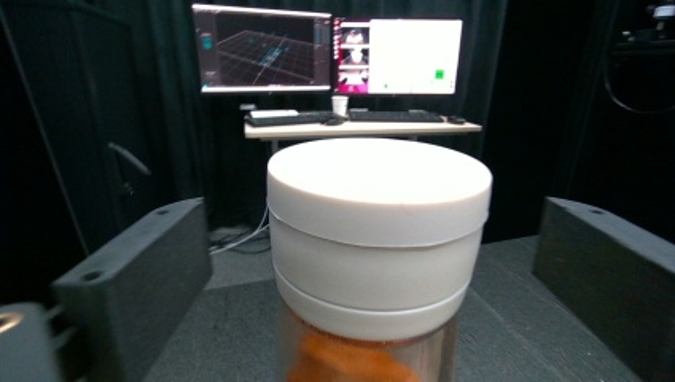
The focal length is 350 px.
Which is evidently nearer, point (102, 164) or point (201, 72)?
point (102, 164)

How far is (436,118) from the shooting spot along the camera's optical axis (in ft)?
5.146

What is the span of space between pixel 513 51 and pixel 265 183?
135.3cm

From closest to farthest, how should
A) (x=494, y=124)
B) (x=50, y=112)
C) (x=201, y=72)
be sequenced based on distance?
(x=50, y=112) → (x=494, y=124) → (x=201, y=72)

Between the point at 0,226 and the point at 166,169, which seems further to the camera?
the point at 166,169

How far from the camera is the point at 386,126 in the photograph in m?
1.475

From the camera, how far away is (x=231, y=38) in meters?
1.491

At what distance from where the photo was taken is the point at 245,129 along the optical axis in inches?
52.73

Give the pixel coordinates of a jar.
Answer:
(374, 263)

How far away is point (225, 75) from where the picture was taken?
4.997 ft

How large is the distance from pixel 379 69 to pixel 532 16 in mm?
688

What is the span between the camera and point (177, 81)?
5.478 feet

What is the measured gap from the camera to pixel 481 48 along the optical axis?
1.975m

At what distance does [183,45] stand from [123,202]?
81.8 cm

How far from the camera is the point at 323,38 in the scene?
1607 mm

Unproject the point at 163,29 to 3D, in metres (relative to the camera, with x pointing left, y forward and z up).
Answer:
(0.810, 1.591, 0.753)

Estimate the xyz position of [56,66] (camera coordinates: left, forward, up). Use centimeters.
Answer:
(83.4, 101.7, 37.3)

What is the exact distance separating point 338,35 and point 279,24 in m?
0.269
